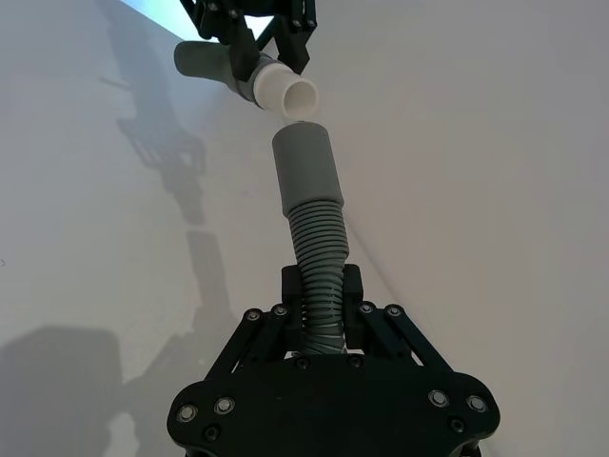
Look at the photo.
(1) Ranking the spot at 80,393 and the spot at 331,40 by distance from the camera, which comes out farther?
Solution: spot at 331,40
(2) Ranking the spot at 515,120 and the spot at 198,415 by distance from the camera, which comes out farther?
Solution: spot at 515,120
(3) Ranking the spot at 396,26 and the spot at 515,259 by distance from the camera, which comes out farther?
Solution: spot at 396,26
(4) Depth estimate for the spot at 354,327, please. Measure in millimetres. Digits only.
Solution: 148
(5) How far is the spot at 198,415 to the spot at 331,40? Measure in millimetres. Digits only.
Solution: 659
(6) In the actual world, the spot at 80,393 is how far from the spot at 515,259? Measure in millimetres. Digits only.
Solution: 436
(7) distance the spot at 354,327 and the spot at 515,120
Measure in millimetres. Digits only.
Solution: 418
